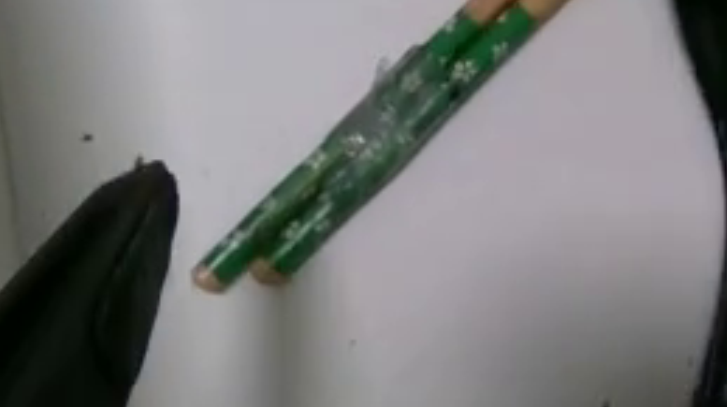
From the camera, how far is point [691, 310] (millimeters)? about 154 millimeters
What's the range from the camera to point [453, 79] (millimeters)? about 162 millimeters
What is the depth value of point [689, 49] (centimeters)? about 15.3 centimeters
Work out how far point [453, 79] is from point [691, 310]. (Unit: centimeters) about 5.8 centimeters
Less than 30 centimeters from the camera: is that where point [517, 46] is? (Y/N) Y
